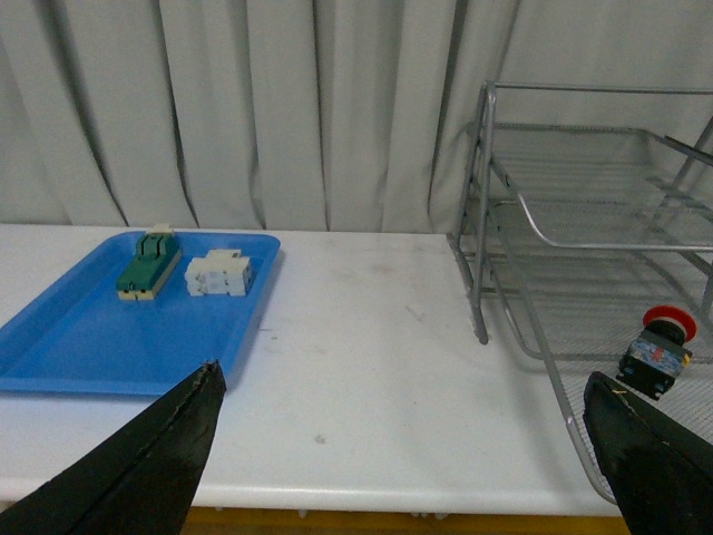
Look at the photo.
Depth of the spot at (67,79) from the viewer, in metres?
0.624 metres

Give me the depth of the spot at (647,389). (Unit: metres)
0.346 metres

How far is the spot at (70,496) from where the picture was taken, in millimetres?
62 millimetres

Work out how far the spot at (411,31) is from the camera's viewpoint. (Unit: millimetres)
576 millimetres

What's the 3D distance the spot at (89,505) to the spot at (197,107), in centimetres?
67.2 centimetres

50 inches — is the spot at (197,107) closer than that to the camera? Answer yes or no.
Yes

